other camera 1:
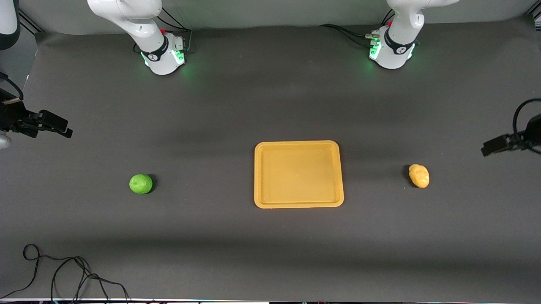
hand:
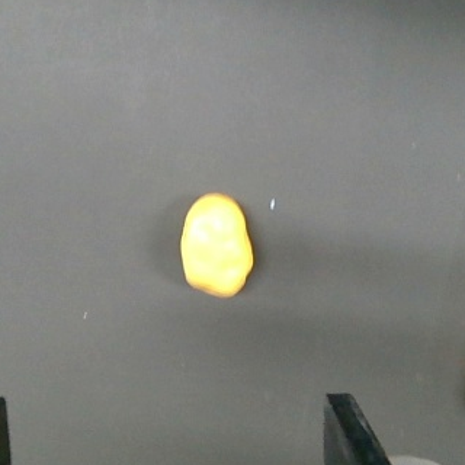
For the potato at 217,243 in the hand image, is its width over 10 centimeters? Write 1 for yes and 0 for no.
0
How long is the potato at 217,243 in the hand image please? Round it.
9 centimeters
